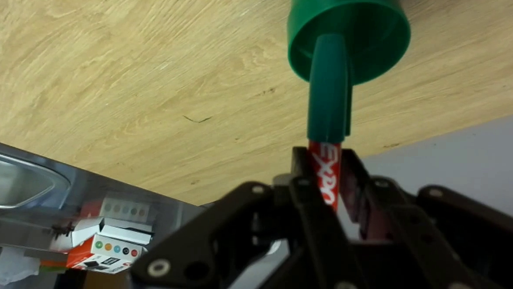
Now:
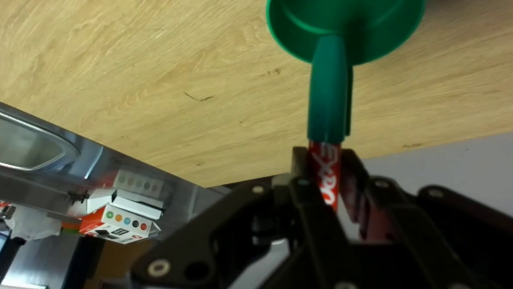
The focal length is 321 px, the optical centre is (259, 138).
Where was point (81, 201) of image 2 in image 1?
[66, 235]
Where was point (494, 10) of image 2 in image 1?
[451, 29]
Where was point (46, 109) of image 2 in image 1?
[41, 143]
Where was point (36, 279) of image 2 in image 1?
out of view
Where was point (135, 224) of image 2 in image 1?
[125, 252]
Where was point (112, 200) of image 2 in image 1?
[100, 229]
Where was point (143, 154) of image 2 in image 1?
[137, 178]
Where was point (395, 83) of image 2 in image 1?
[375, 92]
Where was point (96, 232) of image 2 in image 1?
[84, 265]
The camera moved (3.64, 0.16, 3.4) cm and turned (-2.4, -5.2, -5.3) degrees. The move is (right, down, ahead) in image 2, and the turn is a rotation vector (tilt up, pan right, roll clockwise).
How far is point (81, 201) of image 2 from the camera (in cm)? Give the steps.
Same point in image 1: (66, 235)
Lens distortion: small
Corrected for the turn = (66, 235) rotated by (2.4, 5.2, 5.3) degrees = (98, 200)
Shift in x = 98 - 81 = 17 px
Pixels from centre = 98 - 259 = -161 px
Depth = (focal length × move right - pixels from centre × move ahead) / shift = (321 × 3.64 - (-161) × 3.4) / 17 = (1168.44 - (-547.4)) / 17 = 1715.84 / 17 = 100.9 cm
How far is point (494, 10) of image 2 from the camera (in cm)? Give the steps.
Same point in image 1: (451, 29)
Lens distortion: small
Corrected for the turn = (451, 29) rotated by (2.4, 5.2, 5.3) degrees = (507, 27)
Shift in y = 27 - 10 = 17 px
Pixels from centre = 27 - 138 = -111 px
Depth = (focal length × move down - pixels from centre × move ahead) / shift = (321 × 0.16 - (-111) × 3.4) / 17 = (51.36 - (-377.4)) / 17 = 428.76 / 17 = 25.2 cm
